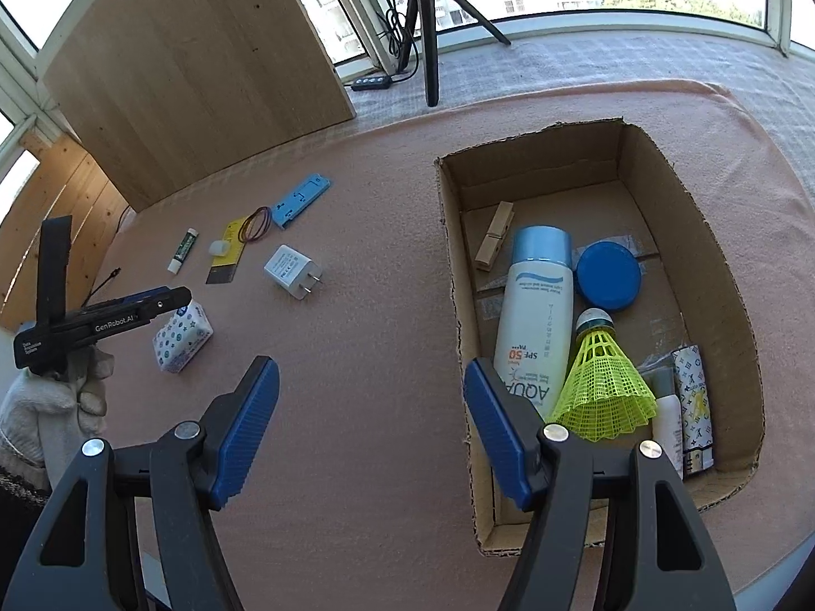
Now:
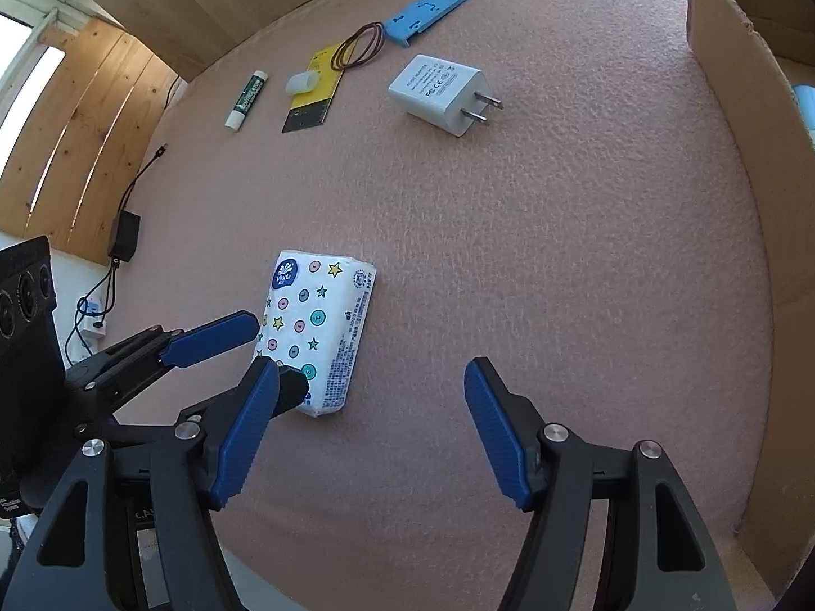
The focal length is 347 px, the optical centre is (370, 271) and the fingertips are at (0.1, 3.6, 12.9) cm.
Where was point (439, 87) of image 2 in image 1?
[288, 272]
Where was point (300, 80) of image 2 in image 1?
[218, 245]
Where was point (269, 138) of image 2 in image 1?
[197, 285]
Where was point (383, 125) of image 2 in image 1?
[263, 288]
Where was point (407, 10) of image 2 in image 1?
[287, 198]
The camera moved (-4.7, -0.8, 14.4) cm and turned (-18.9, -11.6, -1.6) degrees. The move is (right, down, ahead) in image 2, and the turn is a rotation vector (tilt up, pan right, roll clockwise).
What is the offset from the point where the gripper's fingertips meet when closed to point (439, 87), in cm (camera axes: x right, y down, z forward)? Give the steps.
Match in image 1: (288, 272)
Lens distortion: too large to triangulate
Estimated depth ≈ 15.7 cm
Right of the camera ≈ 3.5 cm
Down from the camera ≈ -9.4 cm
From the fingertips = (right, down, depth) − fingertips = (3.5, -9.4, 15.7) − (0.1, 3.6, 12.9) = (3.4, -13.0, 2.8) cm
Would the fingertips close on that exact spot? no
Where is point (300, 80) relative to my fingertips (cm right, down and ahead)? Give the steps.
Match in image 1: (218, 245)
Lens distortion: too large to triangulate
Estimated depth ≈ 25.2 cm
Right of the camera ≈ -5.8 cm
Down from the camera ≈ -15.9 cm
From the fingertips = (right, down, depth) − fingertips = (-5.8, -15.9, 25.2) − (0.1, 3.6, 12.9) = (-5.9, -19.5, 12.3) cm
Would the fingertips close on that exact spot? no
